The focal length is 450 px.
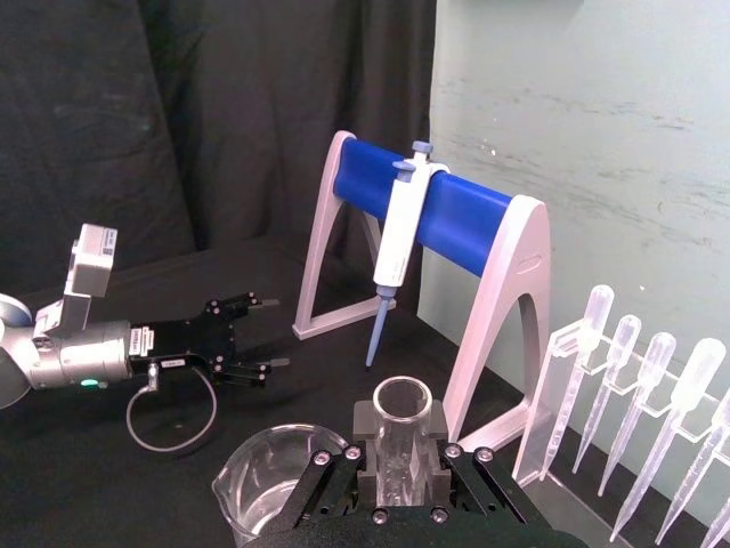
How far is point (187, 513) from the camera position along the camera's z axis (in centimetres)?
40.6

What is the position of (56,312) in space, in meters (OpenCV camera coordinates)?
(-0.258, 0.031, 0.373)

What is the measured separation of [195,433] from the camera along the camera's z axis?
48.3cm

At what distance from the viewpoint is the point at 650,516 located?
41.0 cm

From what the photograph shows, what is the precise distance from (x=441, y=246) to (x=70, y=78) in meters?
0.59

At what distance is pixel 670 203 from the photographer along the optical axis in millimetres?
611

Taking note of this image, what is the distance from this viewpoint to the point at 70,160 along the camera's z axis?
0.68 metres

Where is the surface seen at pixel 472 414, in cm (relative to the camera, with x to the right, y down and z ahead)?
(12.6, 16.2, 51.8)

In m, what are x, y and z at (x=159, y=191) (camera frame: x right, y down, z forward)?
(-0.351, -0.143, 0.765)

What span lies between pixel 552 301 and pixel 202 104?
2.301 feet

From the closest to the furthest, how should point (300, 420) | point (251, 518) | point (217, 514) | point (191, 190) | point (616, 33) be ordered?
point (251, 518) < point (217, 514) < point (300, 420) < point (616, 33) < point (191, 190)

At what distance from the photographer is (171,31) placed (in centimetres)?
68.5

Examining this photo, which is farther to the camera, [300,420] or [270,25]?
[270,25]

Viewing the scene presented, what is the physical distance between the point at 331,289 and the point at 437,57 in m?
0.51

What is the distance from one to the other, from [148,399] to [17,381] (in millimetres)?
147

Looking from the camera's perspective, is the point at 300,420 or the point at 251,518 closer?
the point at 251,518

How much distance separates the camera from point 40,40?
1.965ft

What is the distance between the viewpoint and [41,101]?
63.0 centimetres

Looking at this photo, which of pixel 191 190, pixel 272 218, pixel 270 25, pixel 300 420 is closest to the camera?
pixel 300 420

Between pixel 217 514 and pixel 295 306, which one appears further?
pixel 295 306

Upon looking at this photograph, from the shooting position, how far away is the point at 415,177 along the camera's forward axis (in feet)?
1.32

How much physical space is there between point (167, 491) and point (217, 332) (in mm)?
155

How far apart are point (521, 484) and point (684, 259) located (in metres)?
0.41
